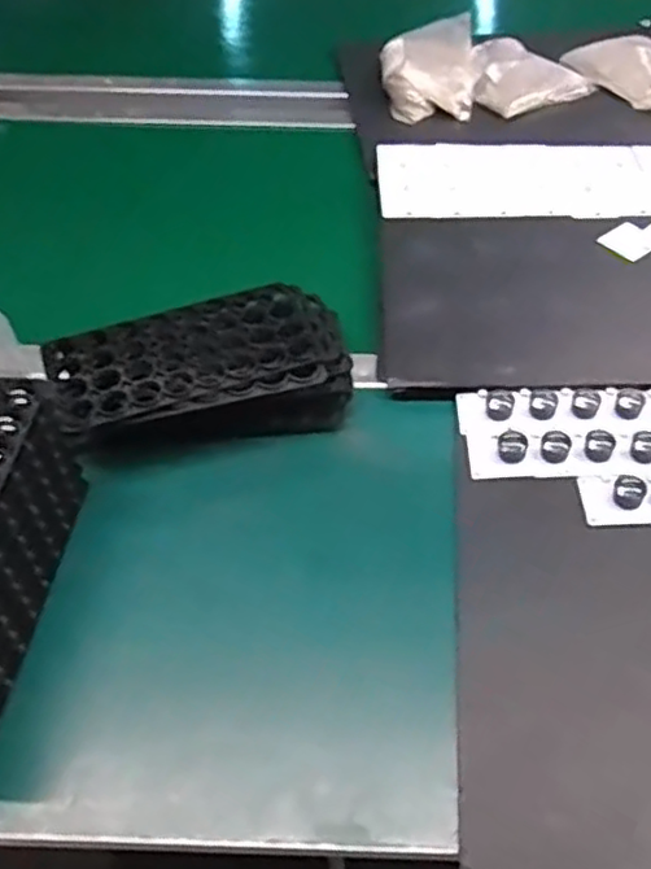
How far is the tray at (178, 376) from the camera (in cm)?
61.7
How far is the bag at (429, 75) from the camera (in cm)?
97.8
